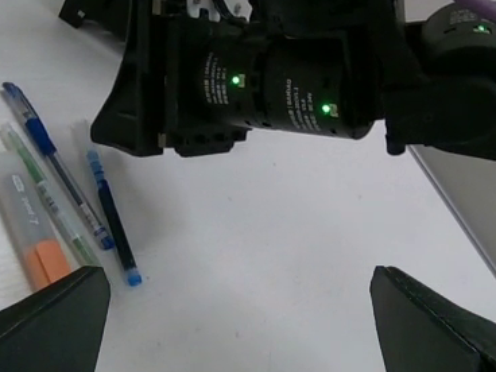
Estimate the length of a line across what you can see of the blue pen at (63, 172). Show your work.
Physical size ≈ 15.1 cm
Edge pixels: (6, 83), (112, 249)
Size in pixels = √((112 − 6)² + (249 − 83)²) = 197 px
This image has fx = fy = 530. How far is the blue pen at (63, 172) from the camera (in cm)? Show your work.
Depth = focal length × physical size ÷ size in pixels = 530 × 15.1 ÷ 197 = 40.6 cm
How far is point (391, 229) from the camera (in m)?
0.616
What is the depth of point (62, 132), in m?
0.406
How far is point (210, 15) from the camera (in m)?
0.317
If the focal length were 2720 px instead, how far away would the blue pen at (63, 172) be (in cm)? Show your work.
Depth = focal length × physical size ÷ size in pixels = 2720 × 15.1 ÷ 197 = 208.5 cm
